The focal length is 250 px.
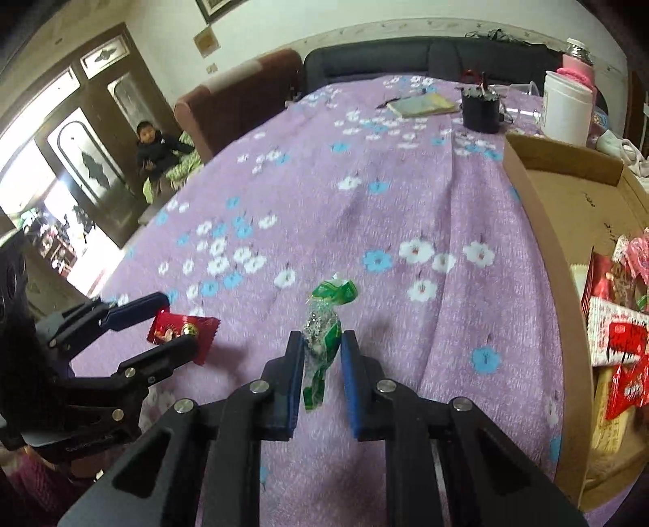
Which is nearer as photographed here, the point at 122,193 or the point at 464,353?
the point at 464,353

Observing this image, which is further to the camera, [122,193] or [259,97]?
[122,193]

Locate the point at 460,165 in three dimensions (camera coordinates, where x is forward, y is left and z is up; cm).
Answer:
(21.5, -14.6, 11.3)

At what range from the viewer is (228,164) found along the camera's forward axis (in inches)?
15.04

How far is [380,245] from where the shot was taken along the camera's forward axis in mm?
192

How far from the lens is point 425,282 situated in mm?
161

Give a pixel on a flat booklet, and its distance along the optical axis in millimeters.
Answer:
(422,104), 332 millimeters

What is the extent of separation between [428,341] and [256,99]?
1.596m

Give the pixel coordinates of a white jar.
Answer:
(566, 110)

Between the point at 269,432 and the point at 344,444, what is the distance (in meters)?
0.075

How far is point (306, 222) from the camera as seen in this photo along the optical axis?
233mm

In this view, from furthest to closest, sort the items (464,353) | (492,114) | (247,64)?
(247,64)
(492,114)
(464,353)

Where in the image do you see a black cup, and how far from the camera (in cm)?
(480, 110), 22.9 cm

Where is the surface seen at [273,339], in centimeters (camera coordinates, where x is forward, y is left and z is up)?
(17.0, 3.4, -4.7)

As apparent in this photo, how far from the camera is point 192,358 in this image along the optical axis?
0.134 m

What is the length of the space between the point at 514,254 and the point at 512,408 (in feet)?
0.361

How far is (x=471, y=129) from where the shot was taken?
26.1 centimetres

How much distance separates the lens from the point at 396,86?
17.00 inches

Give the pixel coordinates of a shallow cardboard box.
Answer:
(567, 194)

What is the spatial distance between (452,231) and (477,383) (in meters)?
0.117

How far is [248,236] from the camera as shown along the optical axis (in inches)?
9.76
